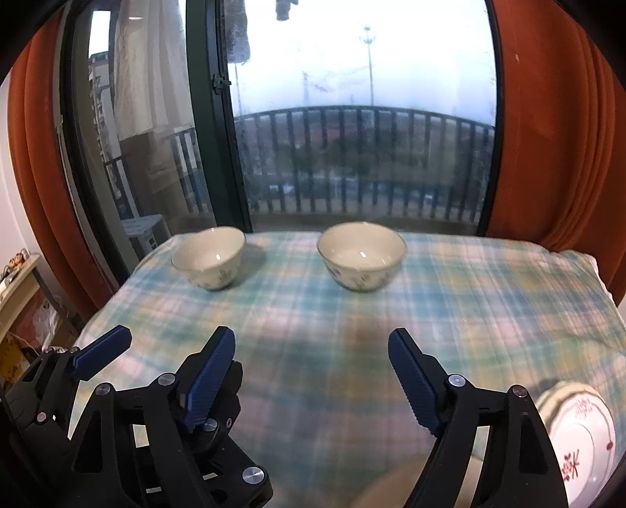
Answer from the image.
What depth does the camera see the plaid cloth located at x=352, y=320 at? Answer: Approx. 30.9 cm.
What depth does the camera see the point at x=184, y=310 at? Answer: Approx. 33.7 cm.
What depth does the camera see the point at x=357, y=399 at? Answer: Approx. 22.2 cm.
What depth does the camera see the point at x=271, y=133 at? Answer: Approx. 55.1 cm.
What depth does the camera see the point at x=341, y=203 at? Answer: Approx. 64.9 cm.
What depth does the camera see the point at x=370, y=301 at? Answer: Approx. 33.4 cm.
